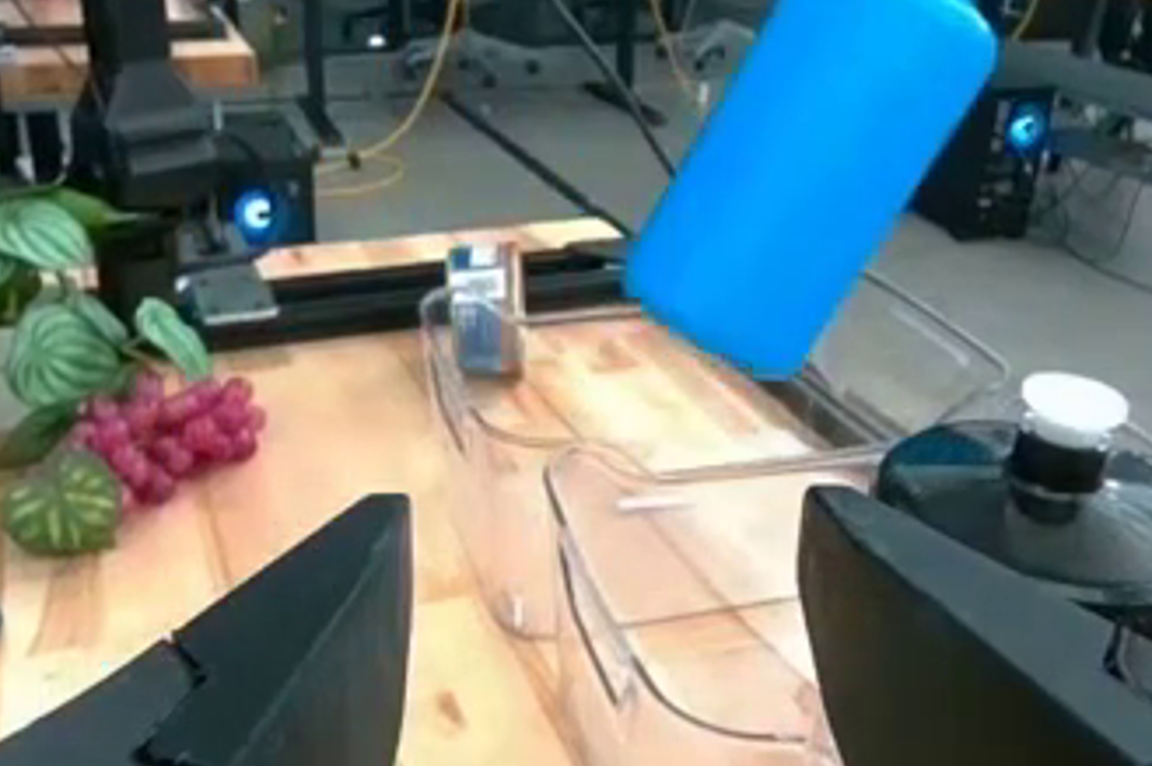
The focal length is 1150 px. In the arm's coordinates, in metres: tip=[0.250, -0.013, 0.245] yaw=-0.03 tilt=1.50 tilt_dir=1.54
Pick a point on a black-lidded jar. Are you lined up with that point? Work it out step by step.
Black-lidded jar: pixel (1055, 501)
Spot straight below the gripper: below the image
Error right in the image: about 0.090 m
Error up in the image: about 0.094 m
Image right, in the arm's axes = (cos(yaw), sin(yaw)) = (cos(-0.03), sin(-0.03)) = (1.000, -0.030)
Image up, in the arm's axes = (-sin(yaw), cos(yaw)) = (0.030, 1.000)
Move = error right * image right + error up * image up = 0.090 * (1.000, -0.030) + 0.094 * (0.030, 1.000) = (0.093, 0.091) m
Target = tip + move = (0.250, -0.013) + (0.093, 0.091) = (0.343, 0.078) m
Distance to move = sqrt(0.093^2 + 0.091^2) = 0.130 m
Lined up (within 0.02 m)? 0.130 >= 0.02, so no
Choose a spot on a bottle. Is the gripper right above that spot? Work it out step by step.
Bottle: pixel (859, 82)
Spot straight below the gripper: below the image
Error right in the image: about 0.089 m
Error up in the image: about 0.253 m
Image right, in the arm's axes = (cos(yaw), sin(yaw)) = (cos(-0.03), sin(-0.03)) = (1.000, -0.030)
Image up, in the arm's axes = (-sin(yaw), cos(yaw)) = (0.030, 1.000)
Move = error right * image right + error up * image up = 0.089 * (1.000, -0.030) + 0.253 * (0.030, 1.000) = (0.097, 0.250) m
Target = tip + move = (0.250, -0.013) + (0.097, 0.250) = (0.347, 0.237) m
Distance to move = sqrt(0.097^2 + 0.250^2) = 0.268 m
Lined up (within 0.02 m)? 0.268 >= 0.02, so no
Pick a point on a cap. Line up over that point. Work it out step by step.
Cap: pixel (1076, 407)
Spot straight below the gripper: below the image
Error right in the image: about 0.093 m
Error up in the image: about 0.100 m
Image right, in the arm's axes = (cos(yaw), sin(yaw)) = (cos(-0.03), sin(-0.03)) = (1.000, -0.030)
Image up, in the arm's axes = (-sin(yaw), cos(yaw)) = (0.030, 1.000)
Move = error right * image right + error up * image up = 0.093 * (1.000, -0.030) + 0.100 * (0.030, 1.000) = (0.096, 0.097) m
Target = tip + move = (0.250, -0.013) + (0.096, 0.097) = (0.346, 0.084) m
Distance to move = sqrt(0.096^2 + 0.097^2) = 0.136 m
Lined up before moving (within 0.02 m)? 0.136 >= 0.02, so no
